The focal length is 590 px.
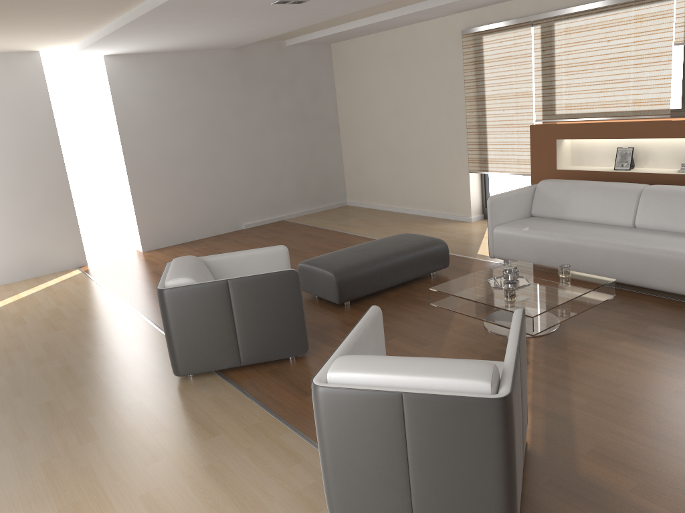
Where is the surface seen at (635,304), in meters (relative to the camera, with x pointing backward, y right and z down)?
(-4.38, 2.16, 0.36)

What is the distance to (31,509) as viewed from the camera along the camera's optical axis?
9.09ft

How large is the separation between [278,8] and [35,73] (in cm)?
343

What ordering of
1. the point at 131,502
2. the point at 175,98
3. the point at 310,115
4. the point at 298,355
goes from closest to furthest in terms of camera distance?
the point at 131,502 → the point at 298,355 → the point at 175,98 → the point at 310,115

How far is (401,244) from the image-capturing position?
5429 millimetres

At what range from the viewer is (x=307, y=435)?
10.3ft

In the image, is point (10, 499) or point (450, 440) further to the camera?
point (10, 499)

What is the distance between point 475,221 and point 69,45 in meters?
5.23

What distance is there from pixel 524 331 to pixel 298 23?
15.5 ft

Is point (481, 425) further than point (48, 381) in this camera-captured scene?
No

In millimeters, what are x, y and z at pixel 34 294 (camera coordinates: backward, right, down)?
(-6448, -3348, 411)

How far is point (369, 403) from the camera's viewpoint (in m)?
2.18

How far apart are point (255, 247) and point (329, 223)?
137cm

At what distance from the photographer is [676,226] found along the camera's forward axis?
4.76 metres

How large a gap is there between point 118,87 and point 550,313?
599 centimetres

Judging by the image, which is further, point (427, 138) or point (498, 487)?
point (427, 138)

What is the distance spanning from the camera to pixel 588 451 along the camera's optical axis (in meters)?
2.75

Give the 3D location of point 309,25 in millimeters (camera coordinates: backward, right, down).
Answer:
(-6544, -365, -2557)

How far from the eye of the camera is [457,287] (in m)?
4.26

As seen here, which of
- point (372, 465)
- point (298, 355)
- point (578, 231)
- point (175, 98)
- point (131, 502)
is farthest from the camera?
point (175, 98)

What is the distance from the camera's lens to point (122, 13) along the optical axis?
5079 millimetres

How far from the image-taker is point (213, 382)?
153 inches

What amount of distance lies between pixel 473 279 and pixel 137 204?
5.04 metres
